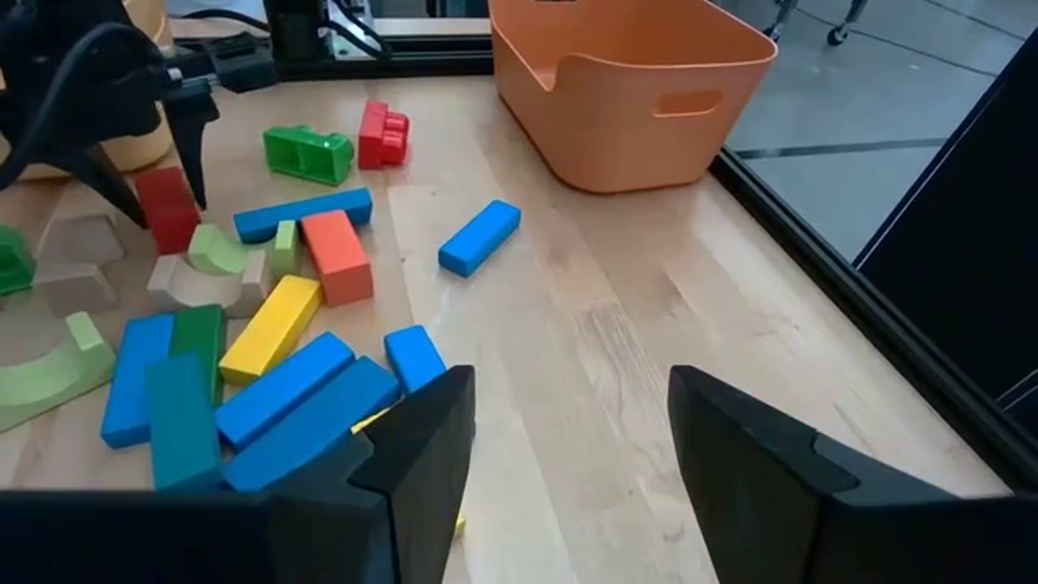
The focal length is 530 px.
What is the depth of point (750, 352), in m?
0.343
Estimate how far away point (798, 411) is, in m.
0.313
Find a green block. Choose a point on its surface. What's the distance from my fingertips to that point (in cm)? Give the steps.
Where the fingertips would meet: pixel (574, 383), depth ~ 10.9 cm
Green block: pixel (308, 154), depth ~ 41.7 cm
Ahead = object depth - fingertip depth = 41.7 - 10.9 = 30.8 cm
Right of the fingertips ~ -18.1 cm
Down from the fingertips ~ -12.9 cm
Distance = sqrt(ahead**2 + right**2 + down**2) = sqrt(30.8**2 + (-18.1)**2 + (-12.9)**2) = 38.0 cm
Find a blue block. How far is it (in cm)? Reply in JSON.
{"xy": [492, 226], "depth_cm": 38.8}
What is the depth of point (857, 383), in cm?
33.2
